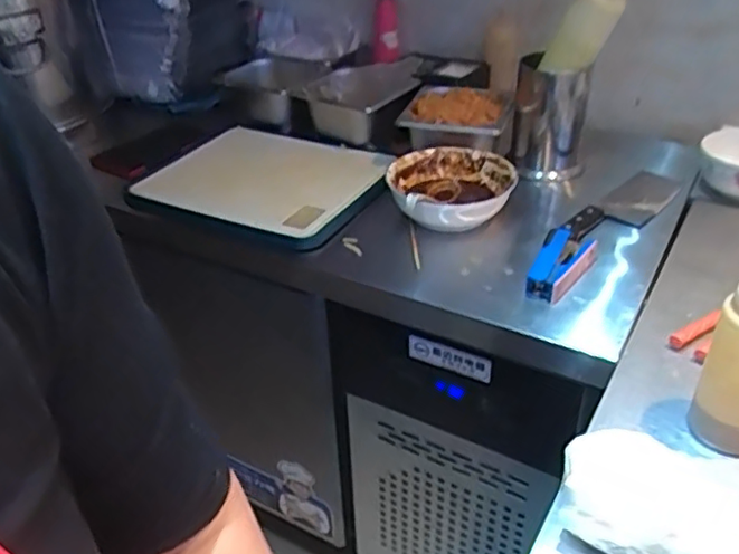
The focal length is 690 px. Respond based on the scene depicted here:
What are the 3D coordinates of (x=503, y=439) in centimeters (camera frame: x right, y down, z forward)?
(17.1, 20.8, 89.0)

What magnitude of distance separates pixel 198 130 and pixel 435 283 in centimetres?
64.5

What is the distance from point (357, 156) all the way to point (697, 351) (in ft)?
1.93

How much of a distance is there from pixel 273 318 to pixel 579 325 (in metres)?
0.44

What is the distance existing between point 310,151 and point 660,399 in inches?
27.67

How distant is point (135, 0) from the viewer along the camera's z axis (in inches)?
47.98

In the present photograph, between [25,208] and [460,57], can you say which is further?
[460,57]

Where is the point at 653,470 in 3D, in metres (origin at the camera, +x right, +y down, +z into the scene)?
(0.220, 0.151, 0.546)

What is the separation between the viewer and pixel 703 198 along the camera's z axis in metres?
1.05

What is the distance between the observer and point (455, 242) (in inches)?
35.60

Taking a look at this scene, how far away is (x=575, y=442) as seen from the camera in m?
0.57

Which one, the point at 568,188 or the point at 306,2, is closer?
the point at 568,188

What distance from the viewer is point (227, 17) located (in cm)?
140.5

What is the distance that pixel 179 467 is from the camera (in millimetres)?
317

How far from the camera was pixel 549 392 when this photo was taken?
0.80 meters

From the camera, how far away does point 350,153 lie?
1.12 meters

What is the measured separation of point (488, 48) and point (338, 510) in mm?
849

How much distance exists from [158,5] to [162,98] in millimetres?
171

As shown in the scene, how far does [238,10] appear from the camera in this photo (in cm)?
140.0

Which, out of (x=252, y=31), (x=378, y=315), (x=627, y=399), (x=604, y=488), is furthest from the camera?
(x=252, y=31)

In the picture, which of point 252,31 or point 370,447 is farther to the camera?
point 252,31

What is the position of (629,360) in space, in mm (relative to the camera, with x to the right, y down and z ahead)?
(277, 89, 747)

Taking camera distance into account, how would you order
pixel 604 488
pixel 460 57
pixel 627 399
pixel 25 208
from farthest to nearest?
pixel 460 57 → pixel 627 399 → pixel 604 488 → pixel 25 208
